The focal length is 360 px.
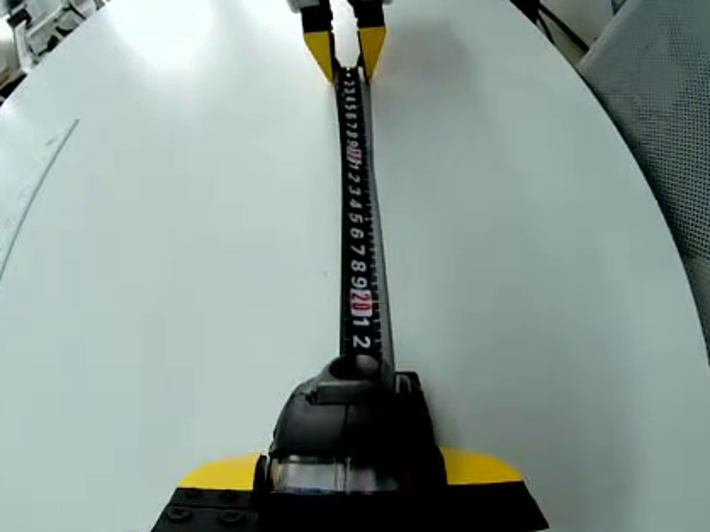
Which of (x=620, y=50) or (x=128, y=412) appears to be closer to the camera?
(x=128, y=412)

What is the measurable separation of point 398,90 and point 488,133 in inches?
3.26

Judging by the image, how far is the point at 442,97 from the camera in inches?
10.20

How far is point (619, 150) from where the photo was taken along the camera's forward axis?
22.0 cm

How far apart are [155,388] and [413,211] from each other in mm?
180

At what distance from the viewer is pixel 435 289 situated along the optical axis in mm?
183

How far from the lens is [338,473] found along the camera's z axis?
0.247 feet

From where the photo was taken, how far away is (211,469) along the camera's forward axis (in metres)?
0.088

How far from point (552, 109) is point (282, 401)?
28.7 centimetres

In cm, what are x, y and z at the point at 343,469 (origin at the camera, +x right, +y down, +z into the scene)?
(-0.3, 4.8, 7.6)

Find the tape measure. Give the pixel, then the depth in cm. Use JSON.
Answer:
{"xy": [347, 502], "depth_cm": 7.0}

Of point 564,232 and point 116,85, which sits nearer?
point 564,232

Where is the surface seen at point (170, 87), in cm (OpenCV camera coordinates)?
(-20.4, -19.7, 32.8)

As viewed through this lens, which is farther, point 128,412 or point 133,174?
point 133,174

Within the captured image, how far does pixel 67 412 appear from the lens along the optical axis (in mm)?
168

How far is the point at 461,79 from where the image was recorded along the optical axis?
0.271m

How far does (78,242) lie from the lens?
0.235 meters

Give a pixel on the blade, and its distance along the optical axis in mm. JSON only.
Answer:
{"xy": [357, 221], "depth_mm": 204}

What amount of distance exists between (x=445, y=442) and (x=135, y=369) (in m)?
0.175
